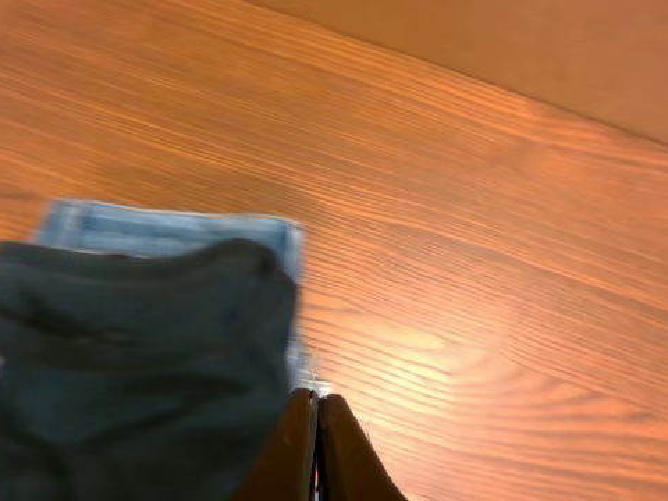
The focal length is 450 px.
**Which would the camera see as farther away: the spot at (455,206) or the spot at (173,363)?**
The spot at (455,206).

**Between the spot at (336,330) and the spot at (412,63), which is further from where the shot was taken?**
The spot at (412,63).

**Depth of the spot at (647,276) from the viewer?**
About 16.5 in.

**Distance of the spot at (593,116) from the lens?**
About 17.7 in.

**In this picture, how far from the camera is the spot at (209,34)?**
About 17.1 in.

